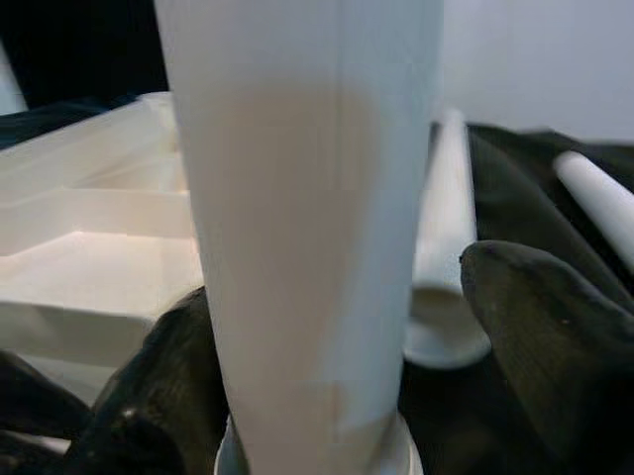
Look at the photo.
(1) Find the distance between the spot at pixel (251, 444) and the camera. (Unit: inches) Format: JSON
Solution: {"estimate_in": 2.8}
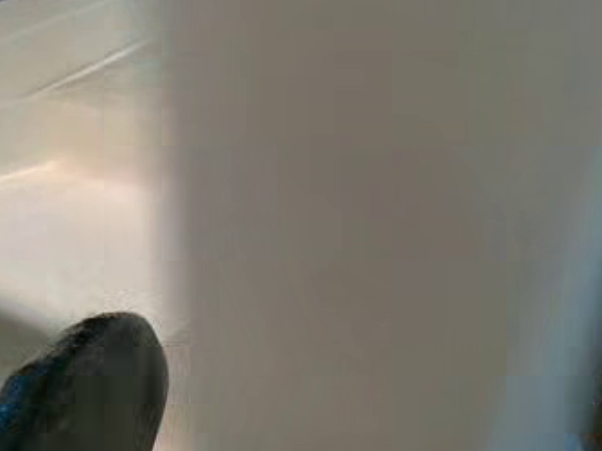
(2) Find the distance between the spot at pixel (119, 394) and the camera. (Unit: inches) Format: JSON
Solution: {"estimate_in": 3.2}
